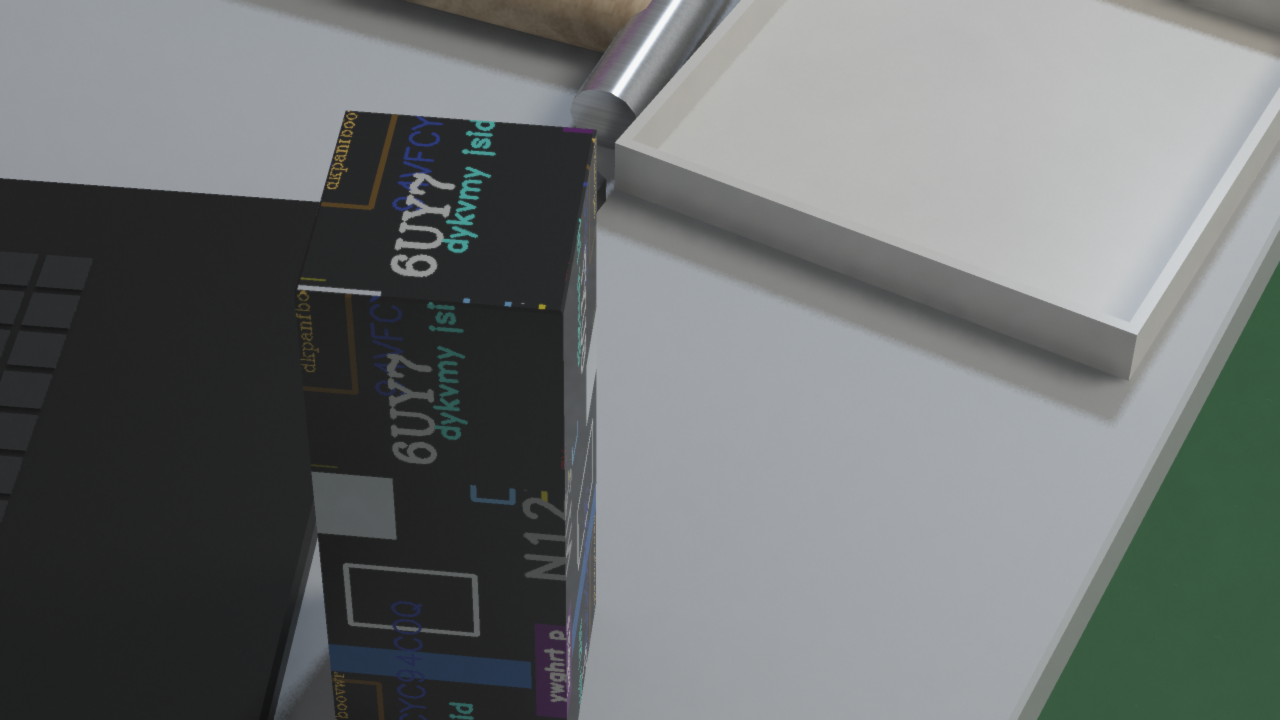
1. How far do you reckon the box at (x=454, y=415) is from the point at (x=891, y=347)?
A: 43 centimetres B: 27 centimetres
B
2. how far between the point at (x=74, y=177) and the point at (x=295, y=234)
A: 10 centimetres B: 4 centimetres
A
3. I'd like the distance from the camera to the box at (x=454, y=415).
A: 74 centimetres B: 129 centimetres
A
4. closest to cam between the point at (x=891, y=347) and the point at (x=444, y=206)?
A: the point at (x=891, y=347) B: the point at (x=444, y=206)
B
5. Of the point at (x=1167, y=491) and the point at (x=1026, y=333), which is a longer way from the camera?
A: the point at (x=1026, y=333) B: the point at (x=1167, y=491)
B
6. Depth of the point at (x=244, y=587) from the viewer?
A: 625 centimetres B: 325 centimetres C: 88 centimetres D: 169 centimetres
C
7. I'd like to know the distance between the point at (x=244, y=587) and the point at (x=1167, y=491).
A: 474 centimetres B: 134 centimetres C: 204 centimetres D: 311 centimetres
B
